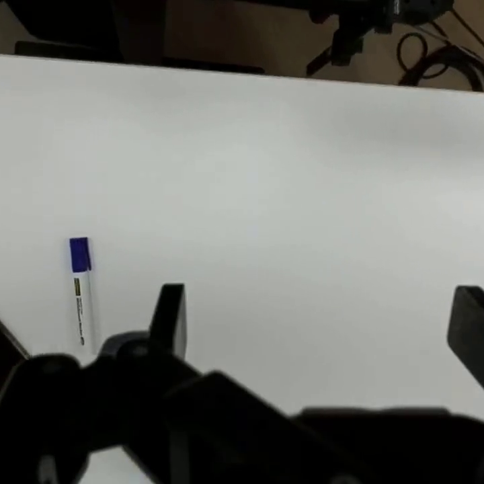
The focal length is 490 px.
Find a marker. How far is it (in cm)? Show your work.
Location: (81, 256)
Endpoints: (78, 238), (88, 346)
Size in the image = sqrt((88 - 78)**2 + (346 - 238)**2) = 108 px
Real size ~ 12.3 cm
Distance from the camera = focal length * real size / size in the image = 490 * 12.3 / 108 = 55.8 cm
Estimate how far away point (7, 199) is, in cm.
52.6
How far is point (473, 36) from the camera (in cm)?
136.1
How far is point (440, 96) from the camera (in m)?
0.584
